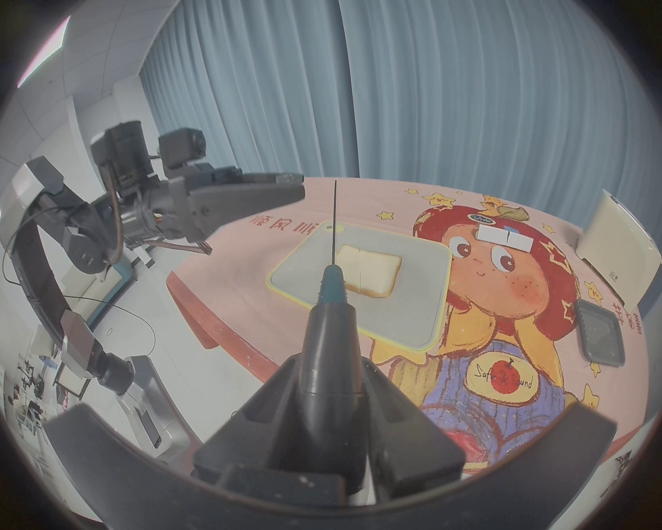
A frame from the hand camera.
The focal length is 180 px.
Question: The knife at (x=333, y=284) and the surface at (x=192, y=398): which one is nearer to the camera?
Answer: The knife at (x=333, y=284), I think.

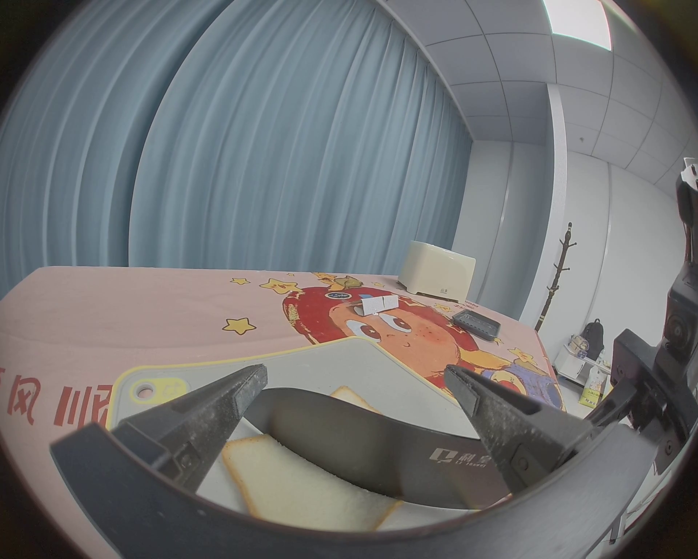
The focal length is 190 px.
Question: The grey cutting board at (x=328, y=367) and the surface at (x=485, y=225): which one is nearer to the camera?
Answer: The grey cutting board at (x=328, y=367), I think.

